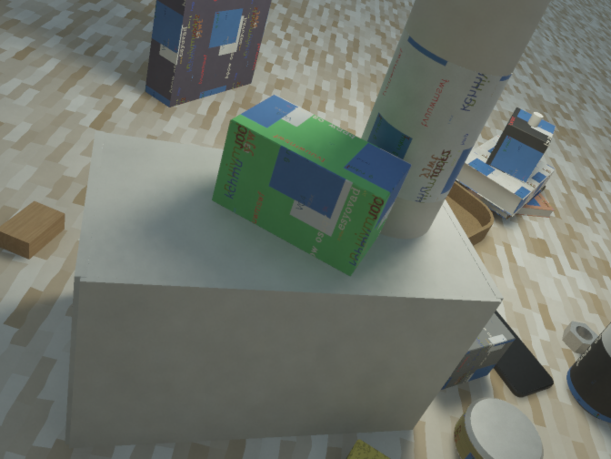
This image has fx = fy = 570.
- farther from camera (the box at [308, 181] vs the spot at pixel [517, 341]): the spot at pixel [517, 341]
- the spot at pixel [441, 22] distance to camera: 38.0 centimetres
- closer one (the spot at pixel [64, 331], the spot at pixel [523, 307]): the spot at pixel [64, 331]
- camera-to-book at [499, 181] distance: 91.2 centimetres
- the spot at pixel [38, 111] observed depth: 81.0 centimetres
